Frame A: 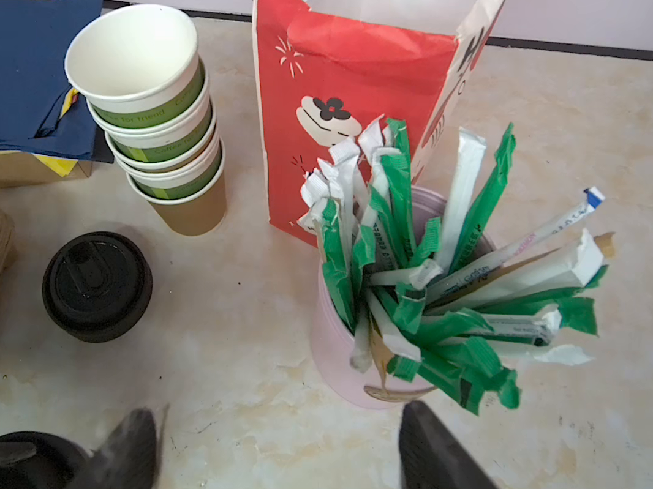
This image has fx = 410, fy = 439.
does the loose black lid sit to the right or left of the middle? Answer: left
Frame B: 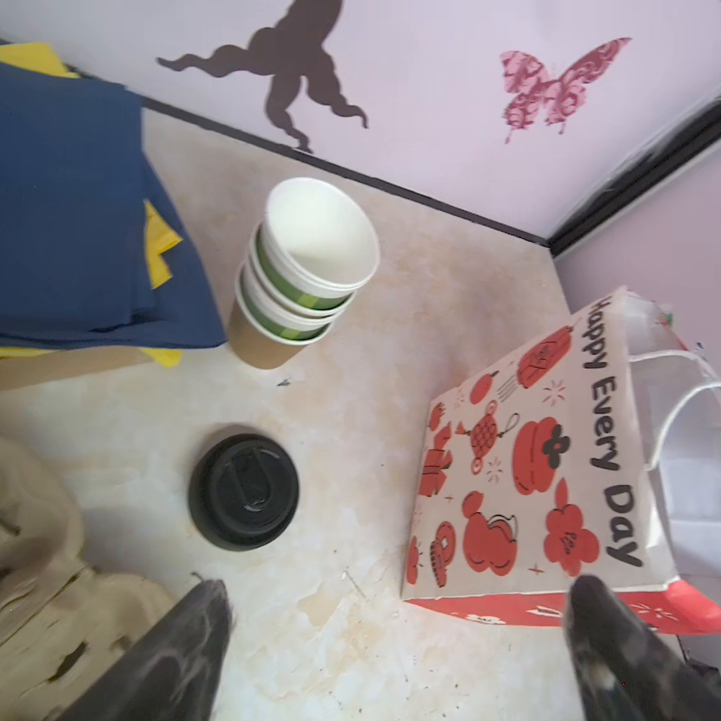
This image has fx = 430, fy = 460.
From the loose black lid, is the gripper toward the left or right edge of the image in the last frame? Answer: right
